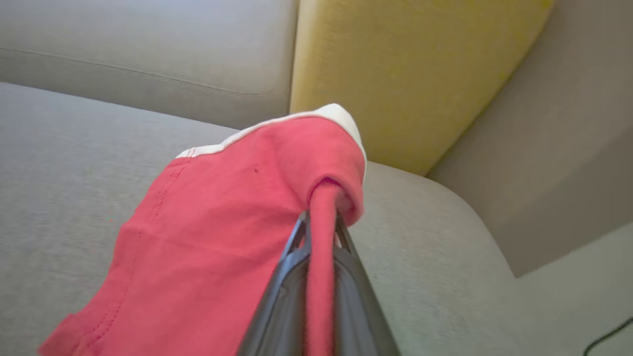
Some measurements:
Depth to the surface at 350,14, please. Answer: 300 millimetres.
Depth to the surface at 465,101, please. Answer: 370 millimetres.
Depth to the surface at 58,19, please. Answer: 393 millimetres.
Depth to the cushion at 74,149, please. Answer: 215 millimetres.
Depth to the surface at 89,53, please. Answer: 375 millimetres.
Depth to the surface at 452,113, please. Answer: 387 millimetres.
